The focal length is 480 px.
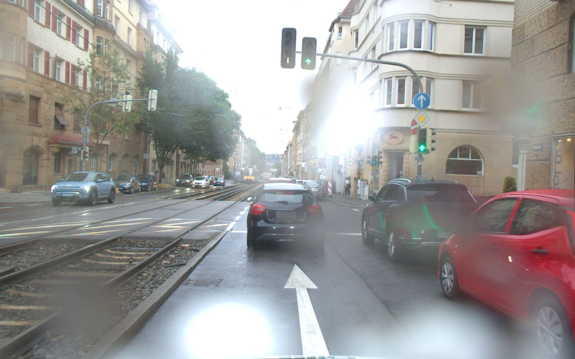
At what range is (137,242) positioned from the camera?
11385 mm

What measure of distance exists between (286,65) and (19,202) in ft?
56.3

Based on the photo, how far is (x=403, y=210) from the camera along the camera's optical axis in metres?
8.83

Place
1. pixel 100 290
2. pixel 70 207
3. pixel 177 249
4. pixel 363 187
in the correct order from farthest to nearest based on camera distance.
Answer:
pixel 363 187 > pixel 70 207 > pixel 177 249 > pixel 100 290

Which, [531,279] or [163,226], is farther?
[163,226]

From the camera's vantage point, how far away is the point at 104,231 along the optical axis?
41.0 feet

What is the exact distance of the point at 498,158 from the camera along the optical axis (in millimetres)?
29410

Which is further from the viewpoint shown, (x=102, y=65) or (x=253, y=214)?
(x=102, y=65)

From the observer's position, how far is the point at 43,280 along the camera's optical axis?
7454 millimetres

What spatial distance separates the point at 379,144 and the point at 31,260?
25557mm

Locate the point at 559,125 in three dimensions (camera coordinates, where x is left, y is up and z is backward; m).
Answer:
(-6.59, 1.20, -11.92)

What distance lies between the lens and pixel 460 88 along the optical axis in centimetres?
2942

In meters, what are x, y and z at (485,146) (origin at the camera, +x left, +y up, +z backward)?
(-11.72, 1.73, -29.39)

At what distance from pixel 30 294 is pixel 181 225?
25.8 feet

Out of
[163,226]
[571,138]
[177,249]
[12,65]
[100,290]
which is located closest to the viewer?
[100,290]

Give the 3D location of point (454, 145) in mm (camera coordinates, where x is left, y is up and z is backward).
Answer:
(-9846, 1804, -29354)

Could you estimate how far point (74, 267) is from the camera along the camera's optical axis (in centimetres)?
856

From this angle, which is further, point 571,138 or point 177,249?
point 571,138

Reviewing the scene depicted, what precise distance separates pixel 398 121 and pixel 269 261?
70.9 feet

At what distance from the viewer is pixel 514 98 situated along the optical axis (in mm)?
14213

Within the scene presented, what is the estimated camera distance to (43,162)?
33.7 metres

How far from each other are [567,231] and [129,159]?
53138 millimetres

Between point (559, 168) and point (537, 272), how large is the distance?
351 inches
